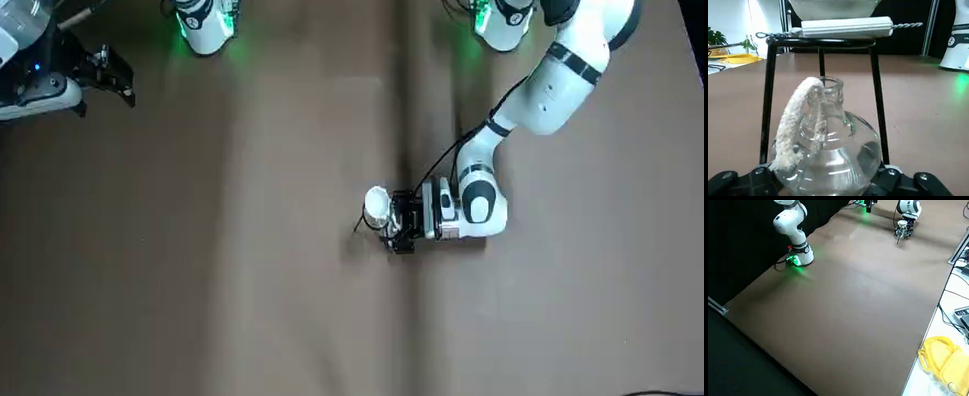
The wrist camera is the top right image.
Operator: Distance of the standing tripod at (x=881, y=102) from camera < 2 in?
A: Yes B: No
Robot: B: No
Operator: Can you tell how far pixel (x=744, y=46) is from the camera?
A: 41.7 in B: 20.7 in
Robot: A: 41.7 in
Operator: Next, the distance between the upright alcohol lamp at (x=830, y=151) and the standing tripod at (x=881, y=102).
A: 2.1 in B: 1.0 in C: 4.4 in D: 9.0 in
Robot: A: 2.1 in
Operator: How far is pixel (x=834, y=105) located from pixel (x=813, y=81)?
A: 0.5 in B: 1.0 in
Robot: B: 1.0 in
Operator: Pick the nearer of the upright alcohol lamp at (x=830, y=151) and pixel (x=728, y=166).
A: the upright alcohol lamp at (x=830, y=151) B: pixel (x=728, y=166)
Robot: A: the upright alcohol lamp at (x=830, y=151)
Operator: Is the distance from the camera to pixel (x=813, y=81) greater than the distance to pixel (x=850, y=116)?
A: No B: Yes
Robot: A: No
